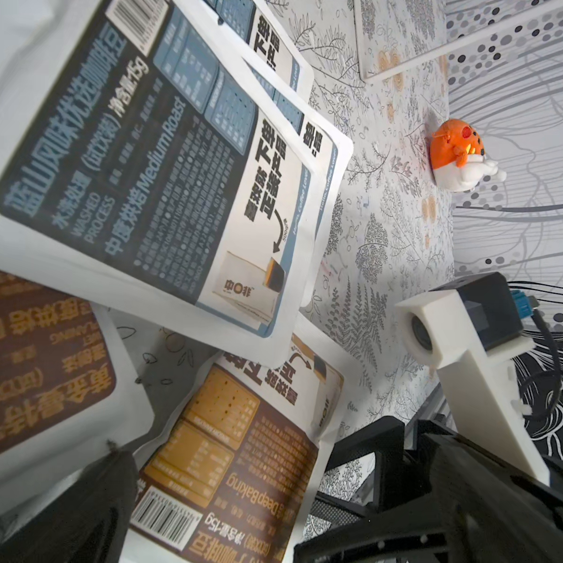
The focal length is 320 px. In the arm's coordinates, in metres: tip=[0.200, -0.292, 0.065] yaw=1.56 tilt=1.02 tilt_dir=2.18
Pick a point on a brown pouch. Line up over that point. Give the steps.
Brown pouch: at (238, 463)
Where the gripper would land: (209, 435)
Offset right in the picture ~ 0.010 m
Offset up in the picture ~ -0.012 m
Picture right, in the arm's axes = (cos(yaw), sin(yaw)) = (cos(1.56), sin(1.56)) = (0.011, 1.000)
Picture up, in the arm's axes = (-sin(yaw), cos(yaw)) = (-1.000, 0.011)
Move = offset right * picture right + offset up * picture up = 0.010 * (0.011, 1.000) + (-0.012) * (-1.000, 0.011) = (0.012, 0.010) m
New position = tip + move = (0.200, -0.292) + (0.012, 0.010) = (0.212, -0.282) m
Length of the move = sqrt(0.012**2 + 0.010**2) = 0.016 m
Already lined up (within 0.02 m)? 0.016 < 0.02, so yes
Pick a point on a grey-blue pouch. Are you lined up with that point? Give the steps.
Grey-blue pouch: at (125, 184)
Where the gripper would land: (209, 435)
Offset right in the picture ~ -0.037 m
Offset up in the picture ~ 0.075 m
Picture right, in the arm's axes = (cos(yaw), sin(yaw)) = (cos(1.56), sin(1.56)) = (0.011, 1.000)
Picture up, in the arm's axes = (-sin(yaw), cos(yaw)) = (-1.000, 0.011)
Move = offset right * picture right + offset up * picture up = -0.037 * (0.011, 1.000) + 0.075 * (-1.000, 0.011) = (-0.075, -0.036) m
New position = tip + move = (0.200, -0.292) + (-0.075, -0.036) = (0.125, -0.328) m
Length of the move = sqrt((-0.075)**2 + (-0.036)**2) = 0.083 m
Lined up (within 0.02 m)? 0.083 >= 0.02, so no
